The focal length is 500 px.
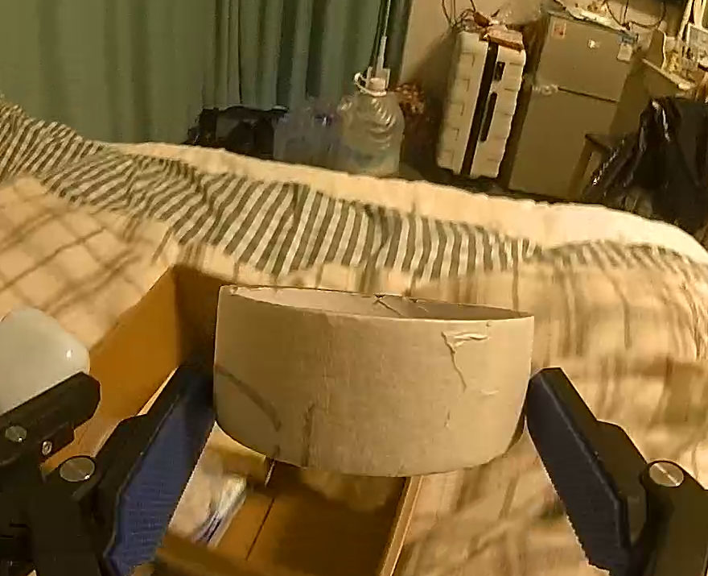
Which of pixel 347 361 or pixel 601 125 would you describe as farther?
pixel 601 125

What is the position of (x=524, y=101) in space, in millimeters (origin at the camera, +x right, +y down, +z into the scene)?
(695, -749, 1841)

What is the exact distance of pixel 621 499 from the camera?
67 mm

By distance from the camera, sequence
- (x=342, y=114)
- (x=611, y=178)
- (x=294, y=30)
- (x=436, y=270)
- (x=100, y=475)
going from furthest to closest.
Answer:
(x=294, y=30) → (x=342, y=114) → (x=611, y=178) → (x=436, y=270) → (x=100, y=475)

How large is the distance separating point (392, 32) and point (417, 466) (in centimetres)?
235.3

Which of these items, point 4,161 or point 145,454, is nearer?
point 145,454

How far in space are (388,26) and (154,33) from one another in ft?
3.588

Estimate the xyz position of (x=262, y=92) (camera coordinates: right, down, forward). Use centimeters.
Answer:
(-46.9, -97.6, 233.9)

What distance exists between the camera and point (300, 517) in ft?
1.086

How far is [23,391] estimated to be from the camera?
0.146m

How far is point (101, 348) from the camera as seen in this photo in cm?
30.5

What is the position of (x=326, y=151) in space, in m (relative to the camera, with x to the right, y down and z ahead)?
(-0.111, -0.534, 1.898)

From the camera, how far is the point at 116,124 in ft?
4.875

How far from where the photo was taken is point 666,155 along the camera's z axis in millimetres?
1163

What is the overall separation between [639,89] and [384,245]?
6.356 feet

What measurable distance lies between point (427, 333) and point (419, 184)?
0.748 meters

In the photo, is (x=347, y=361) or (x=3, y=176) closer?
(x=347, y=361)

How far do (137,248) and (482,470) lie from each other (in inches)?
14.81

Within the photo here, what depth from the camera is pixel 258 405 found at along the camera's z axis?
0.090 meters

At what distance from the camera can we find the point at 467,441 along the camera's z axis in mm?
89

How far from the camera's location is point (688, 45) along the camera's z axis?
5.546ft

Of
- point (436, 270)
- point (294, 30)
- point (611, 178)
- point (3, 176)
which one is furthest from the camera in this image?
point (294, 30)

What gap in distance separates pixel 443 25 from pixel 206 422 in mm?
2305
